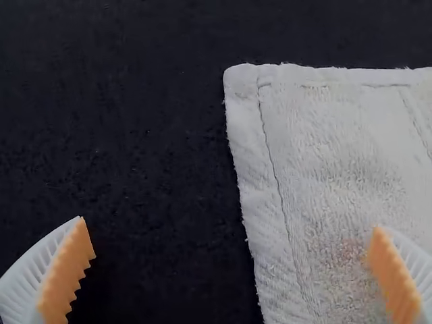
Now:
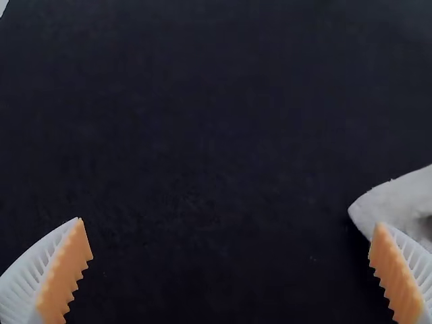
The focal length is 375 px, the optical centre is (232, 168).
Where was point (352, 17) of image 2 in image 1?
out of view
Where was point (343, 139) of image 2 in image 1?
out of view
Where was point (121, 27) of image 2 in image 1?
[59, 15]
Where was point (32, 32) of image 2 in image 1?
out of view
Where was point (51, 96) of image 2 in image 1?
out of view
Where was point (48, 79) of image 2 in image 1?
out of view
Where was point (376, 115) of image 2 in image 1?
out of view
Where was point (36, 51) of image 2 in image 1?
out of view
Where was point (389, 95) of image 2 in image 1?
out of view
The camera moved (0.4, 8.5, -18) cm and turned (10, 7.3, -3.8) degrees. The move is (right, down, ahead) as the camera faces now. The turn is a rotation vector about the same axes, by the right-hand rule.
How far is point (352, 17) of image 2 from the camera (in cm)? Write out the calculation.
Same point in image 1: out of view, so can't triangulate
Depth by eye ≈ 48.3 cm
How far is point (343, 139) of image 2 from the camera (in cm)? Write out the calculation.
Same point in image 1: out of view, so can't triangulate
Depth by eye ≈ 30.6 cm
